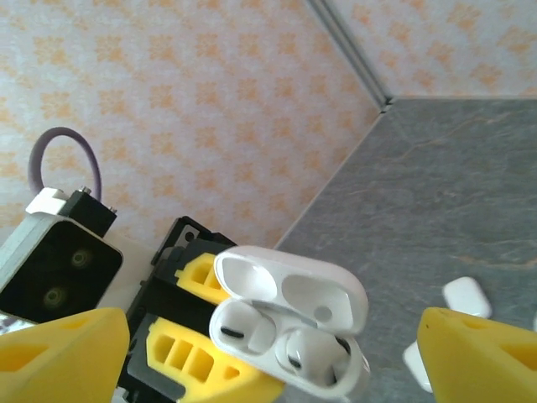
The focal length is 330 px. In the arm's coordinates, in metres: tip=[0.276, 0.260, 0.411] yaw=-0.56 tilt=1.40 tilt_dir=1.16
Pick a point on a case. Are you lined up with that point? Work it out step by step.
Case: at (289, 323)
Going straight down, the gripper lands at: (311, 347)
Offset right in the image ≈ -0.008 m
Offset up in the image ≈ 0.011 m
Image right, in the arm's axes = (cos(yaw), sin(yaw)) = (cos(-0.56), sin(-0.56)) = (0.847, -0.531)
Image up, in the arm's axes = (-sin(yaw), cos(yaw)) = (0.531, 0.847)
Move = offset right × image right + offset up × image up = -0.008 × (0.847, -0.531) + 0.011 × (0.531, 0.847) = (-0.001, 0.014) m
Goal = tip + move = (0.276, 0.260) + (-0.001, 0.014) = (0.275, 0.274) m
Distance to move = √((-0.001)² + 0.014²) = 0.014 m
Lined up (within 0.02 m)? 0.014 < 0.02, so yes
